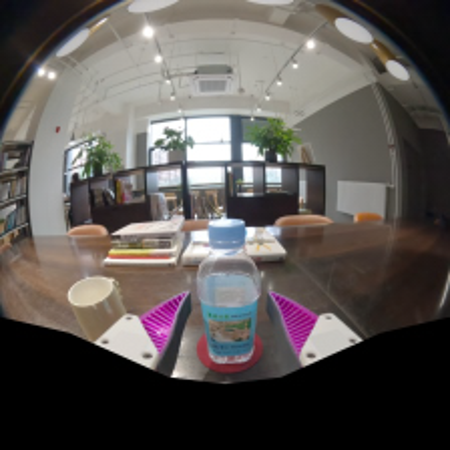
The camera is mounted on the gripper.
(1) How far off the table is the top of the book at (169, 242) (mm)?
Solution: 59 mm
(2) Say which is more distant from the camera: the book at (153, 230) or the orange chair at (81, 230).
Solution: the orange chair
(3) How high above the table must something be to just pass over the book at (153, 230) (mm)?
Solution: 82 mm
